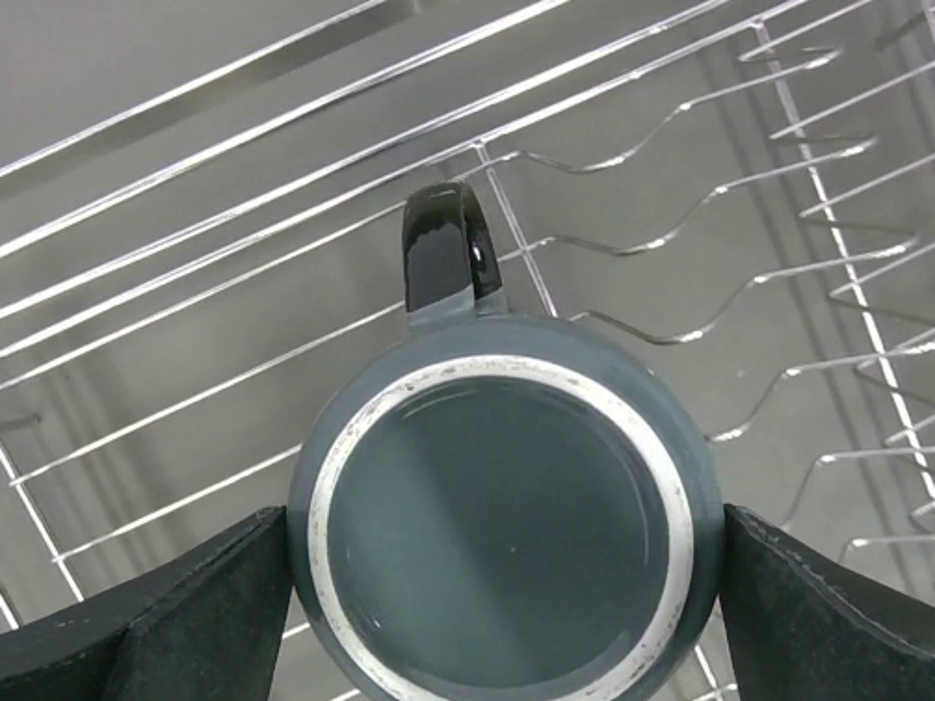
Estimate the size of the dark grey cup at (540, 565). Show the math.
Actual size ≈ 7.9 cm
Edges: (355, 378), (659, 685)
Size in pixels = √((659 - 355)² + (685 - 378)²) = 432 px
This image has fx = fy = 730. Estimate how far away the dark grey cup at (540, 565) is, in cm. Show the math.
Depth = focal length · actual size / size in pixels = 730 · 7.9 / 432 = 13.3 cm
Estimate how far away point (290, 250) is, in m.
0.269
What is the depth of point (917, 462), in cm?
29.7
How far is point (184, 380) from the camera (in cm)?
27.0
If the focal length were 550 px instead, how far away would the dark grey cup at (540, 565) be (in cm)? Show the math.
Depth = focal length · actual size / size in pixels = 550 · 7.9 / 432 = 10.1 cm
